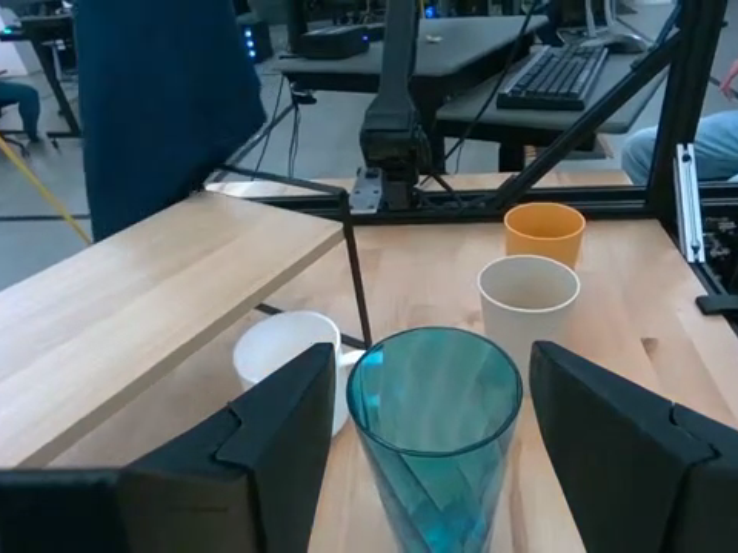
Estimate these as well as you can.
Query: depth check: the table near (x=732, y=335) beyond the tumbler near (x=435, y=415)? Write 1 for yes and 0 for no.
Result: 1
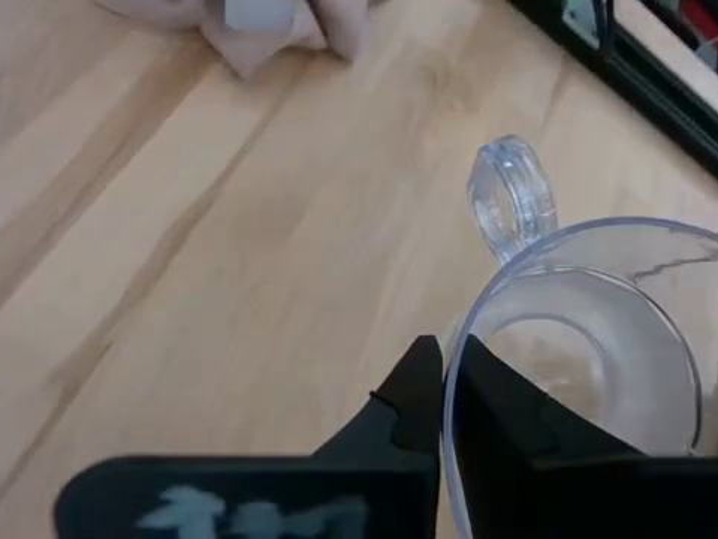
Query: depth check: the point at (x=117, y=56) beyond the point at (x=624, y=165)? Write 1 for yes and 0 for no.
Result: 0
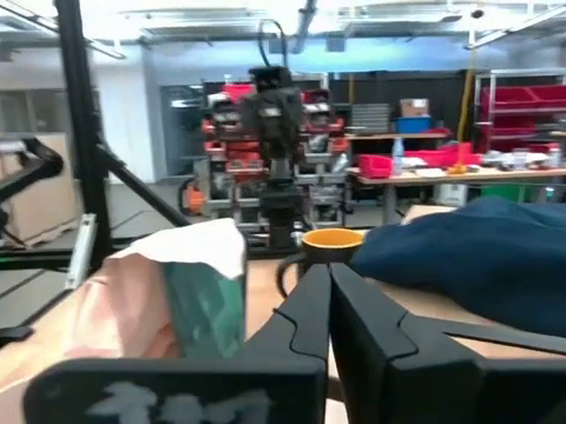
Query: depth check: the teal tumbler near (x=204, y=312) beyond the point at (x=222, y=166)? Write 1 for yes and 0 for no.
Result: 0
